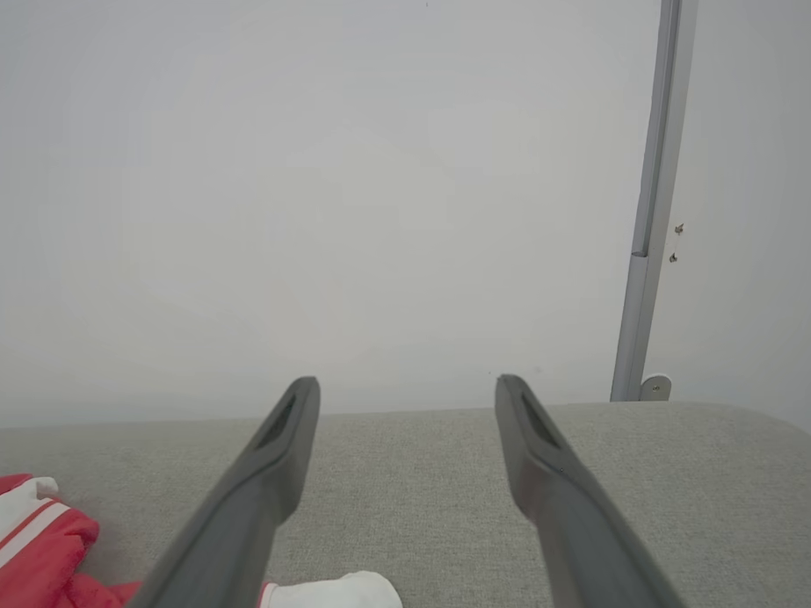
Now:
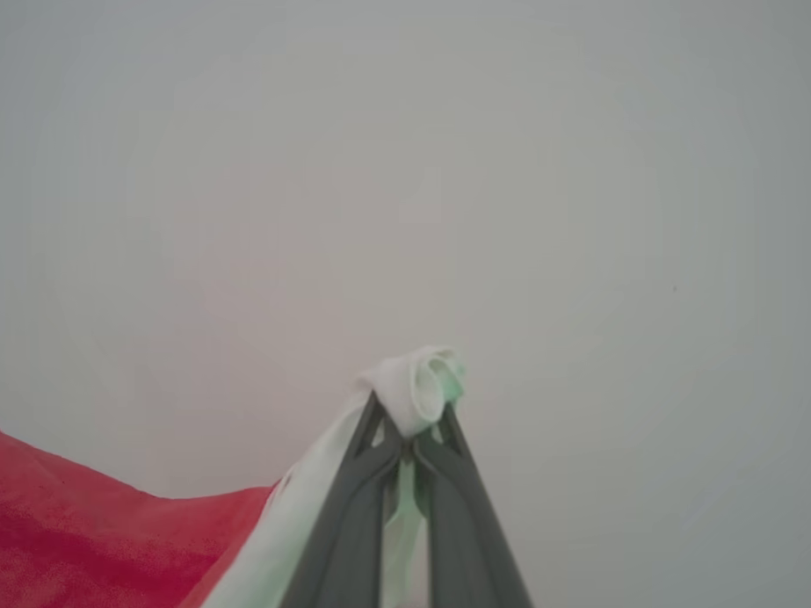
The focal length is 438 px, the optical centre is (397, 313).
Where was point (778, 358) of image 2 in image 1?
[533, 49]
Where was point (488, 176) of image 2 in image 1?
out of view
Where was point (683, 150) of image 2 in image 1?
out of view
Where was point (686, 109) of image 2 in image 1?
out of view
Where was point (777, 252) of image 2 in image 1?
out of view
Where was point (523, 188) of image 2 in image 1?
out of view
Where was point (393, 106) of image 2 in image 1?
out of view
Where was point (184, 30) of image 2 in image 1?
out of view
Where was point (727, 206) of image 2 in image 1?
out of view
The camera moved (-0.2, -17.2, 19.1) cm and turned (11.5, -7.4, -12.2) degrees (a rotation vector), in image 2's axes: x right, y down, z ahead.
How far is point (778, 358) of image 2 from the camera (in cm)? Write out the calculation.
In image 1: (533, 49)
Lens distortion: too large to triangulate
Depth ~ 28.2 cm
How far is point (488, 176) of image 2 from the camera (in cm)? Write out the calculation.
In image 1: out of view, so can't triangulate
Depth ~ 32.0 cm
